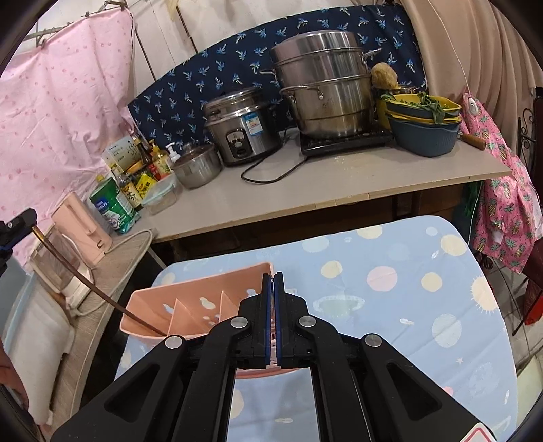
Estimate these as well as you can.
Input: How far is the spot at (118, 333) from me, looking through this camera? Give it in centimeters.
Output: 43.3 cm.
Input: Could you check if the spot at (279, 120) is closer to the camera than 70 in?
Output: Yes.
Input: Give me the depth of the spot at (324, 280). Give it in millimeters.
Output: Estimated at 317 mm.
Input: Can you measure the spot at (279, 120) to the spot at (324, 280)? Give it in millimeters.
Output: They're about 822 mm apart.
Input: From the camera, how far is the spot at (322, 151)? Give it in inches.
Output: About 22.1 in.
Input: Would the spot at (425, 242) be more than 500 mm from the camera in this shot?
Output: No.
